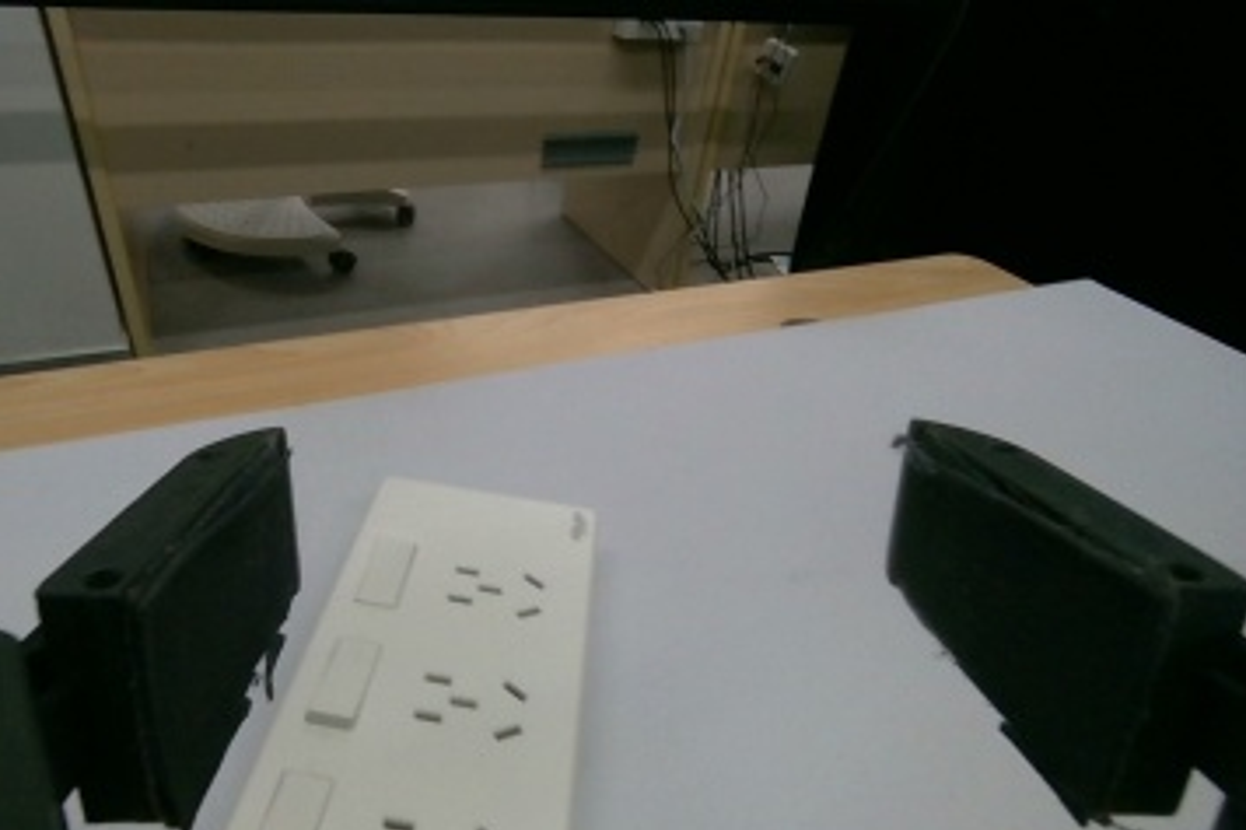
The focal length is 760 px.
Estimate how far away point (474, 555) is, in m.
0.270
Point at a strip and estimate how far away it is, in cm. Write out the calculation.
Location: (449, 684)
Edges: (304, 658), (583, 683)
Span in pixels = √((583 - 304)² + (683 - 658)²) = 280 px
Actual span ≈ 8.5 cm
Depth = focal length · actual span / span in pixels = 760 · 8.5 / 280 = 23.1 cm
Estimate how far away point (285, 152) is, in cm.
130.0
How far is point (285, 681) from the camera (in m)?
0.248
